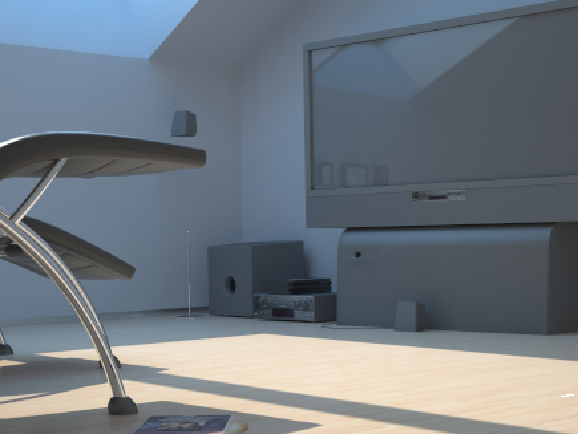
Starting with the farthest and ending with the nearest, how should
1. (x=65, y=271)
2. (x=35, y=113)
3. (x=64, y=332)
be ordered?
(x=35, y=113) > (x=64, y=332) > (x=65, y=271)

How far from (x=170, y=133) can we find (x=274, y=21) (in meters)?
0.90

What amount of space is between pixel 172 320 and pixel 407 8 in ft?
6.96

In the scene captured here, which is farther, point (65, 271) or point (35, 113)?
point (35, 113)

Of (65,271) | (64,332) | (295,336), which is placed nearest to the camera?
(65,271)

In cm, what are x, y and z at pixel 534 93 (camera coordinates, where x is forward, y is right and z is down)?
(521, 108, -54)

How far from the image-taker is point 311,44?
6100 millimetres

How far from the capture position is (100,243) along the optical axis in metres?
6.68

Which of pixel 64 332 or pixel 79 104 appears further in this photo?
pixel 79 104

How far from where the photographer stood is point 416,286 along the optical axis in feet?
18.3

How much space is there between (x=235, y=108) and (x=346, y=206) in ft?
5.53

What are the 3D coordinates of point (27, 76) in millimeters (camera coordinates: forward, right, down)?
(6414, -1406, -753)

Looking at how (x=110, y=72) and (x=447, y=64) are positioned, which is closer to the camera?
(x=447, y=64)

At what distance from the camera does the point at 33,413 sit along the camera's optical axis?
300 cm

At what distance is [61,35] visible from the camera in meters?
6.63

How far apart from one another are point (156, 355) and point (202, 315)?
8.00 ft

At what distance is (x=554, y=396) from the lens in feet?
10.3

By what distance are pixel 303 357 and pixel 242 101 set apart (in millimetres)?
3318

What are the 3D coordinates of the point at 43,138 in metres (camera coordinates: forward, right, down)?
(2.89, -0.60, -0.19)

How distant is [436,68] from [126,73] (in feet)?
6.76

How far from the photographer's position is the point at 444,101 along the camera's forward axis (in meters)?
5.54

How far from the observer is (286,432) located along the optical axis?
2632 mm

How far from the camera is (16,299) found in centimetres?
632
